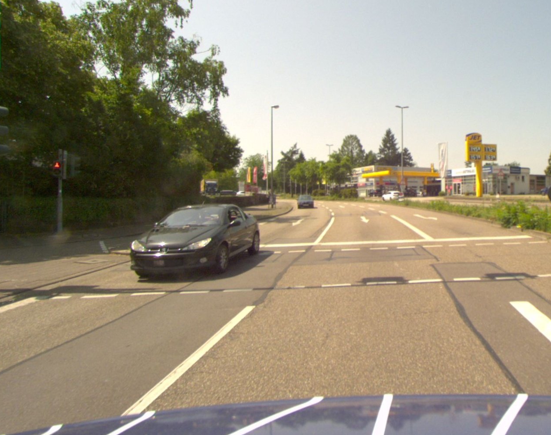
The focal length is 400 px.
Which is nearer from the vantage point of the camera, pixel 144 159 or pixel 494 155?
pixel 144 159

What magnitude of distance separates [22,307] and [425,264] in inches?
281

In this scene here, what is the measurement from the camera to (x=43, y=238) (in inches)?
747

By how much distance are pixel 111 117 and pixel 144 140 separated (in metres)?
1.76

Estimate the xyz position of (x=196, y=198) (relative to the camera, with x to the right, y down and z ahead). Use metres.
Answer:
(-4.91, -1.40, 30.95)

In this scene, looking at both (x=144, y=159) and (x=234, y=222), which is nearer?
(x=234, y=222)

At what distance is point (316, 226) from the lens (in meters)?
20.1

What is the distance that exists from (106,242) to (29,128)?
6.43 metres

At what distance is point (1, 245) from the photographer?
57.9 ft

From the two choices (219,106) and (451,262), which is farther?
(219,106)

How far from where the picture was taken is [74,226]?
20.6 meters

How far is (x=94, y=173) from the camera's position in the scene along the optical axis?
22.7 meters

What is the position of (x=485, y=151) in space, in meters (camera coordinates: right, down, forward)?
(25.74, -7.99, 43.40)

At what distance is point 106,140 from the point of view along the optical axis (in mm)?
20714

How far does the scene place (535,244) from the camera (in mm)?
9821

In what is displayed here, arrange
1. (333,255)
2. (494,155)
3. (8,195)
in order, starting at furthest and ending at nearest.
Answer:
1. (494,155)
2. (8,195)
3. (333,255)

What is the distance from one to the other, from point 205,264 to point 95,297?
1.80 metres

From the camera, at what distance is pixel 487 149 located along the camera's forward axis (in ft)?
142

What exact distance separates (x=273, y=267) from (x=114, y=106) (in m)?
17.2

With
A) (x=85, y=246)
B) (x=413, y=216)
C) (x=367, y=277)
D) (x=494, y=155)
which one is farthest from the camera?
(x=494, y=155)

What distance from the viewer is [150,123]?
941 inches

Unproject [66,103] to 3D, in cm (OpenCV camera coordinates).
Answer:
(-1246, -742, 2988)

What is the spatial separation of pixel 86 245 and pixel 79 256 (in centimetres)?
386
